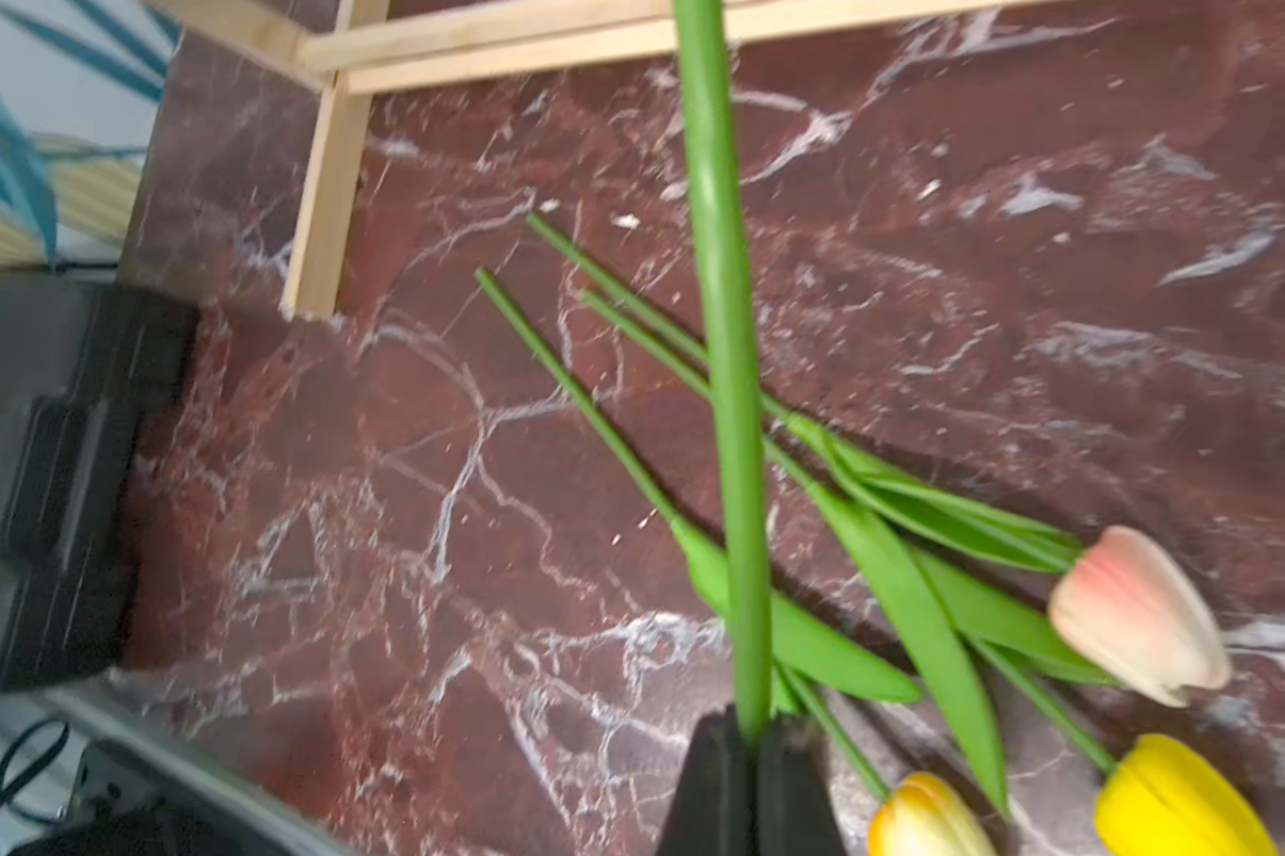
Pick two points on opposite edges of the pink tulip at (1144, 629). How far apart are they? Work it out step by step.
Real size ≈ 3.3 cm
Edge pixels: (1109, 671), (1187, 579)
Apparent size = √((1187 - 1109)² + (671 - 579)²) = 121 px
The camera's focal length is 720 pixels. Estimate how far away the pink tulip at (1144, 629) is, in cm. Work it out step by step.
Distance = focal length · real size / apparent size = 720 · 3.3 / 121 = 19.6 cm
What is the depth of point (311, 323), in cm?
43.8
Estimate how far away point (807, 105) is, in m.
0.314
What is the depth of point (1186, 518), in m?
0.230
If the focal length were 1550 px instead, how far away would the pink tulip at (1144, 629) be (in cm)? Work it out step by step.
Distance = focal length · real size / apparent size = 1550 · 3.3 / 121 = 42.3 cm
